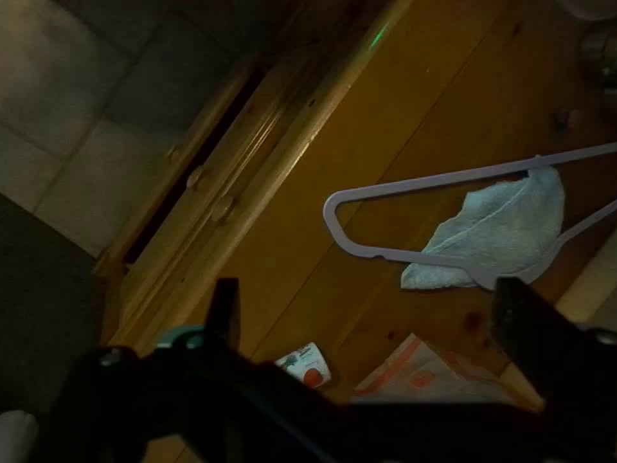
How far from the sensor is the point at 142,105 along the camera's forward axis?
115.8 centimetres

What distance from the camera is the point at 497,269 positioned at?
0.516 metres

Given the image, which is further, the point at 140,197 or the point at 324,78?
the point at 140,197

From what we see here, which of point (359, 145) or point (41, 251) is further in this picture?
point (41, 251)

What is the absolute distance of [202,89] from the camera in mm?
1195

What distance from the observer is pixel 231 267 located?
432 millimetres

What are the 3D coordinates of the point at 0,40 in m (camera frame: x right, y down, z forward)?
(-0.694, -0.430, 1.024)

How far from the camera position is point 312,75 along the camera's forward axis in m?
0.534

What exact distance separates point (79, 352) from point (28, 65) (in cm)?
73.7

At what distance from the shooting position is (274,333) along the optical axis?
47.0 cm

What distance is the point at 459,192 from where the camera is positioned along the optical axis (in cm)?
49.4

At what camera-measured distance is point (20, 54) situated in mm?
1045

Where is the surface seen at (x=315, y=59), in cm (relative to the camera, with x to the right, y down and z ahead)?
(0.8, -20.8, 57.4)

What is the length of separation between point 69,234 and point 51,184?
0.134m

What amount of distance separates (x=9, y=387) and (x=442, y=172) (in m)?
1.264

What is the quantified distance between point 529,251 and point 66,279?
1093 mm

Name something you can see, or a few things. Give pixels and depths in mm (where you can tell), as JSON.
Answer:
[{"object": "hanger", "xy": [430, 183]}, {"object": "pale cloth", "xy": [497, 226], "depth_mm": 500}, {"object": "container", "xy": [308, 364], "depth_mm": 447}]
